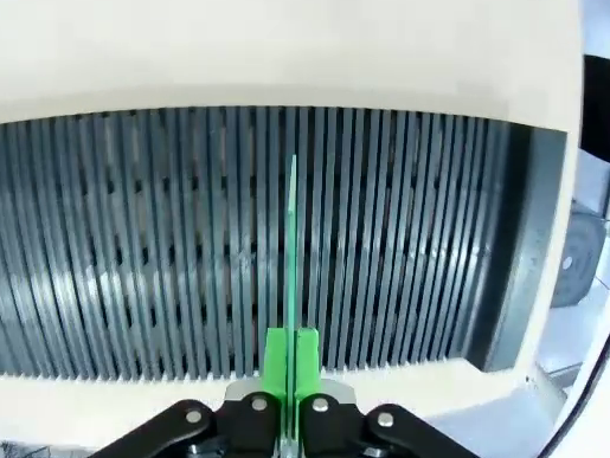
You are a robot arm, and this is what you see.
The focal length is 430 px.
(1) What's the camera depth reading for the point at (x=98, y=453)?
A: 189 mm
B: 122 mm
C: 51 mm
D: 79 mm
Solution: D
(2) Where along the depth axis is the point at (x=18, y=263), counting from the camera?
A: 141 mm
B: 218 mm
C: 91 mm
Solution: B
(3) What's the z-distance of the point at (x=45, y=72) from the camera?
A: 307 mm
B: 206 mm
Solution: B
(4) For the point at (x=302, y=13) and the point at (x=392, y=339), whose distance to the camera is larger?
A: the point at (x=392, y=339)
B: the point at (x=302, y=13)
Solution: A
(5) Report the depth value at the point at (x=512, y=114).
A: 174 mm
B: 113 mm
C: 268 mm
Solution: C
(6) Could you estimate how far the point at (x=423, y=284) is from the camera?
A: 274 mm
B: 126 mm
C: 186 mm
Solution: A
(7) Judging from the image, how far is the point at (x=392, y=339) from the point at (x=45, y=72)?
A: 89 mm
B: 286 mm
C: 159 mm
Solution: B
